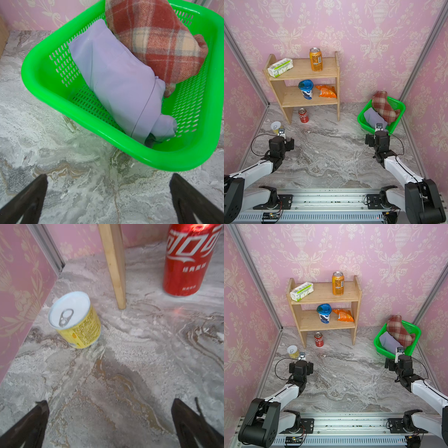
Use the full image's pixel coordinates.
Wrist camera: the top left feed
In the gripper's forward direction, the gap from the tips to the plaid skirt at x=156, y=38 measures 8.0 inches.
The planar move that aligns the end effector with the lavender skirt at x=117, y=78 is 0.6 inches to the right and 1.7 inches up.
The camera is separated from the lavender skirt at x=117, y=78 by 7.5 inches.
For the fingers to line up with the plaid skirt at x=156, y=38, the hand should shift 3.6 inches to the right.
